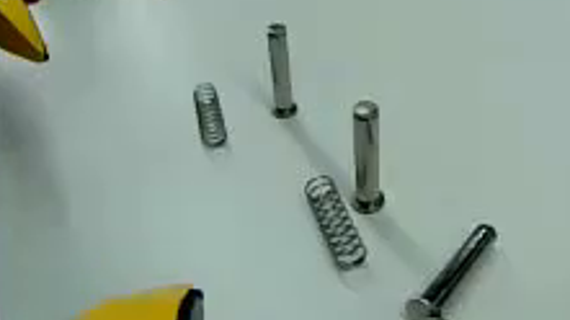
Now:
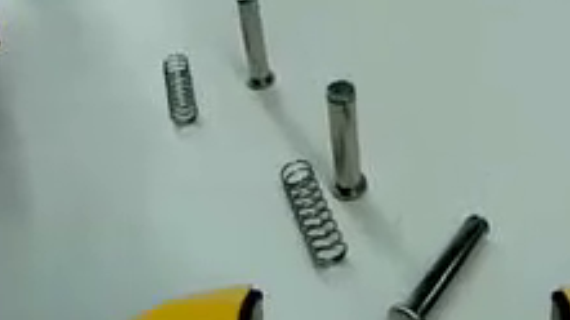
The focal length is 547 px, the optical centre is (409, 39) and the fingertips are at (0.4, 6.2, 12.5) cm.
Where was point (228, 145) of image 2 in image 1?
[254, 165]
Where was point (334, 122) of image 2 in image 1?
[357, 143]
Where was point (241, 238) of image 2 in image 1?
[267, 246]
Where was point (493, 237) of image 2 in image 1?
[499, 244]
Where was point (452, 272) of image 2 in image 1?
[462, 274]
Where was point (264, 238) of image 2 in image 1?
[289, 245]
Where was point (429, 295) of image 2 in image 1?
[443, 291]
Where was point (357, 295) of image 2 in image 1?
[376, 293]
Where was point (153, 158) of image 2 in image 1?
[185, 175]
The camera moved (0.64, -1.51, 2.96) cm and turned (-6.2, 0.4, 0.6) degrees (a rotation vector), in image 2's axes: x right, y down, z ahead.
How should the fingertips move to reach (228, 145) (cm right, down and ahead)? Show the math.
In image 1: (254, 165)
Lens distortion: small
Without the rotation = (254, 165) rotated by (6.2, -0.4, -0.6) degrees = (254, 106)
Parallax in y = 106 - 145 = -39 px
Pixels from centre = 106 - 39 = 67 px
Depth = (focal length * move down - pixels from centre * move ahead) / parallax = (547 * (-1.51) - 67 * 2.96) / (-39) = (-825.97 - 198.32) / (-39) = -1024.29 / (-39) = 26.3 cm
Right of the camera ~ -9.2 cm
Down from the camera ~ 5.4 cm
From the fingertips = (right, down, depth) - fingertips = (-9.2, 5.4, 26.3) - (0.4, 6.2, 12.5) = (-9.6, -0.8, 13.8) cm
Between the fingers? no
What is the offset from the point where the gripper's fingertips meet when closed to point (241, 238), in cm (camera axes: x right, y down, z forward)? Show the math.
In image 1: (267, 246)
Lens distortion: large, but it mostly cancels out here
Without the rotation = (267, 246) rotated by (6.2, -0.4, -0.6) degrees = (270, 182)
Parallax in y = 182 - 238 = -56 px
Pixels from centre = 182 - 39 = 143 px
Depth = (focal length * move down - pixels from centre * move ahead) / parallax = (547 * (-1.51) - 143 * 2.96) / (-56) = (-825.97 - 423.28) / (-56) = -1249.25 / (-56) = 22.3 cm
Right of the camera ~ -7.5 cm
Down from the camera ~ 8.8 cm
From the fingertips = (right, down, depth) - fingertips = (-7.5, 8.8, 22.3) - (0.4, 6.2, 12.5) = (-7.9, 2.6, 9.8) cm
Between the fingers? no
